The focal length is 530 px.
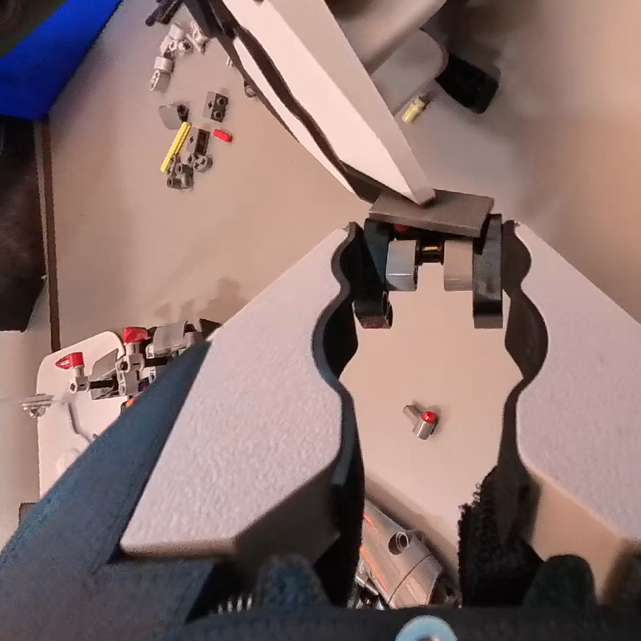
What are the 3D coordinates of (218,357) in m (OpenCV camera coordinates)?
(-0.016, 0.006, 0.095)

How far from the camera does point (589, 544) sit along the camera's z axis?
0.060m

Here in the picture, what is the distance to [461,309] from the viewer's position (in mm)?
210

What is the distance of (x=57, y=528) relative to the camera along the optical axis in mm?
73

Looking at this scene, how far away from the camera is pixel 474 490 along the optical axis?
0.207 meters

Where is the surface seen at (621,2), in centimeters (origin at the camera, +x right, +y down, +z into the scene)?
(10.4, -11.1, 15.9)

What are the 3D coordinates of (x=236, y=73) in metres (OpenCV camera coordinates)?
(-0.047, -0.150, 0.327)

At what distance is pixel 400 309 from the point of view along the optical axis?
0.234 metres

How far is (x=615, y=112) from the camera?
0.162 m

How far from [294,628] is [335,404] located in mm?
33

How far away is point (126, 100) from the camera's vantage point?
1.422 ft

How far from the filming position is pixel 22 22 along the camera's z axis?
7.89 inches

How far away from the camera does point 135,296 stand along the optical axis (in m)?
0.419
